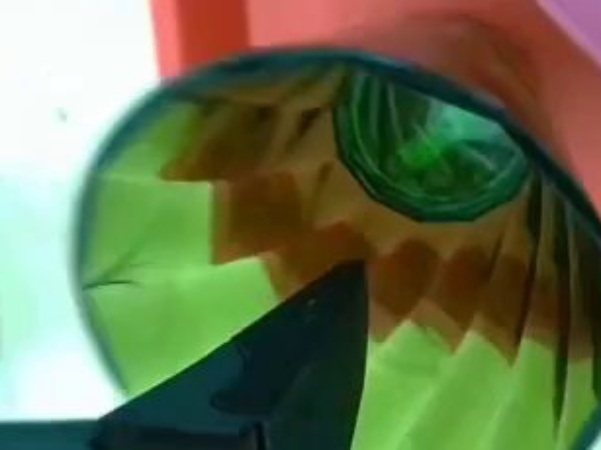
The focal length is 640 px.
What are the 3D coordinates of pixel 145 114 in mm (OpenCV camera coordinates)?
(-22, -17, 100)

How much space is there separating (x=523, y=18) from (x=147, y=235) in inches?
4.74

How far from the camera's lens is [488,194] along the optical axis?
0.576 feet

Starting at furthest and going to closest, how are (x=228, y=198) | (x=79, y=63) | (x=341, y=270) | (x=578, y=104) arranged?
(x=79, y=63), (x=578, y=104), (x=228, y=198), (x=341, y=270)

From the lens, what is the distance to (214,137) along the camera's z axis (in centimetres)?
11.9

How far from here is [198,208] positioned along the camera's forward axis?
0.398 feet

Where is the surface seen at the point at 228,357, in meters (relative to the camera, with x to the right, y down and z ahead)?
(-0.007, 0.014, 0.074)

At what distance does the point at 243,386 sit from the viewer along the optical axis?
6.7 centimetres

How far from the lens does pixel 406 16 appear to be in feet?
0.59

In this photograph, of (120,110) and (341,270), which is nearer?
(341,270)

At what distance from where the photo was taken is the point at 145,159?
0.345 feet

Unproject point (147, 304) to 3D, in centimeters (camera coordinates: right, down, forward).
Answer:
(-2.5, 1.3, 11.5)

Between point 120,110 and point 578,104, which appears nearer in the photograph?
point 578,104

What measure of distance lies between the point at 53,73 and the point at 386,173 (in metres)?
0.12

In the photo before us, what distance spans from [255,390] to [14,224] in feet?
0.74

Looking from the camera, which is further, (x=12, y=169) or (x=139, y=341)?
(x=12, y=169)

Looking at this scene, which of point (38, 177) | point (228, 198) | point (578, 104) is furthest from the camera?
point (38, 177)

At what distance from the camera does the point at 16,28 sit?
230 mm

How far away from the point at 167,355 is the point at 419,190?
91 millimetres

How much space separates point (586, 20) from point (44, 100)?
18.4cm

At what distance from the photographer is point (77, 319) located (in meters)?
0.28

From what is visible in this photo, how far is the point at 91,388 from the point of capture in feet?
0.97
